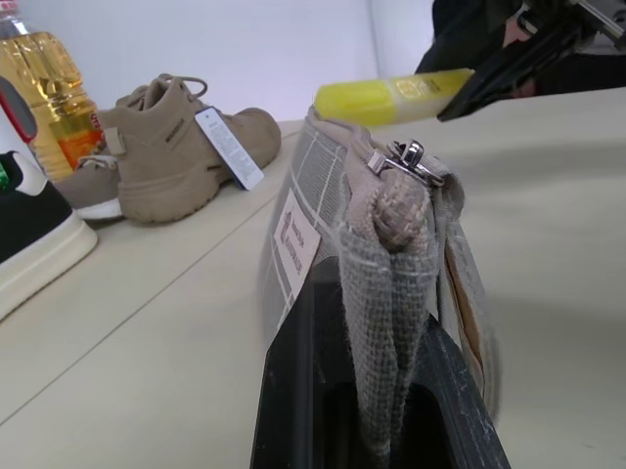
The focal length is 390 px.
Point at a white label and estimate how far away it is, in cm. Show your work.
Location: (233, 153)
Edges: (202, 112), (255, 184)
Apparent size = √((255 - 202)² + (184 - 112)²) = 89 px
Actual size ≈ 10.1 cm
Distance = focal length × actual size / apparent size = 390 × 10.1 / 89 = 44.3 cm
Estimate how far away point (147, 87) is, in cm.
42.7
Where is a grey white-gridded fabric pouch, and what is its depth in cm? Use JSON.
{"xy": [383, 205], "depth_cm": 6.3}
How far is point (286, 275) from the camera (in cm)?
14.2
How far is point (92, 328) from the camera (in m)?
0.283
